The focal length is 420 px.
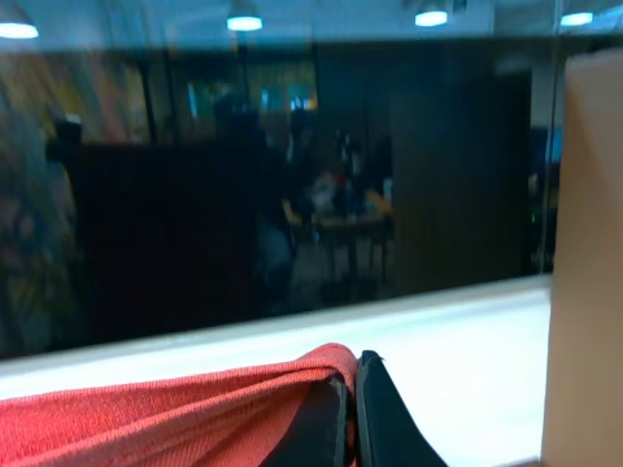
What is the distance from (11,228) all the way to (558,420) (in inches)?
38.21

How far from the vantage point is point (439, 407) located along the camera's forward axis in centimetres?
76.0

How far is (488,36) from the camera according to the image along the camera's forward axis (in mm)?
675

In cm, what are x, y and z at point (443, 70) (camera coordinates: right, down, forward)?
(21.8, -26.9, 67.4)

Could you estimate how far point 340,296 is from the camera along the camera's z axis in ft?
2.425

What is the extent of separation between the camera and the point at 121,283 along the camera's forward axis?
0.701m

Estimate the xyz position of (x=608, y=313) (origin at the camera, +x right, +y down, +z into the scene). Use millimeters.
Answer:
(440, 118, 583)

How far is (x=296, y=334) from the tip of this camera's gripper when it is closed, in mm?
619

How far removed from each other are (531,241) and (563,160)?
181mm

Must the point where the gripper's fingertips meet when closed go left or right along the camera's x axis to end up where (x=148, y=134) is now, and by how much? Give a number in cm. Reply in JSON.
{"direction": "left", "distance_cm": 25.3}

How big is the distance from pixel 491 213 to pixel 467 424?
1.324 ft

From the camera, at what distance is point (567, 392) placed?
69.6 cm

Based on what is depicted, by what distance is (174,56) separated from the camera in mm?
641

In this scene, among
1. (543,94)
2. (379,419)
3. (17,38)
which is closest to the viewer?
(379,419)

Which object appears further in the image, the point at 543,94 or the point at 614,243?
the point at 543,94

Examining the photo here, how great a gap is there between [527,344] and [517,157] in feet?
1.134

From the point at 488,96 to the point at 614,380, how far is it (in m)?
0.491

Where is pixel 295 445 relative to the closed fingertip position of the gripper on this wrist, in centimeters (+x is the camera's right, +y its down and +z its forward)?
(-1.1, -0.5, -3.6)

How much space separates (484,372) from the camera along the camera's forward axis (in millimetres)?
754

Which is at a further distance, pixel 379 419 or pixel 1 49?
pixel 1 49

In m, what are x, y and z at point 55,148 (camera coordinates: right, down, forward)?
(-0.376, -0.126, 0.653)

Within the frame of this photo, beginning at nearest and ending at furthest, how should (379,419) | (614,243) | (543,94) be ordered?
(379,419), (614,243), (543,94)

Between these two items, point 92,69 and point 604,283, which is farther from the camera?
point 92,69

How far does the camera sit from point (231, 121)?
2.185 feet

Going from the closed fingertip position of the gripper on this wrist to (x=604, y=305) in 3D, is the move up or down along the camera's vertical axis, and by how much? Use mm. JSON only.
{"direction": "down", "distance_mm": 74}

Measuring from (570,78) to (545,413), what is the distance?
23.91 inches

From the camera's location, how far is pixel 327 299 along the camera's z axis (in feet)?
2.421
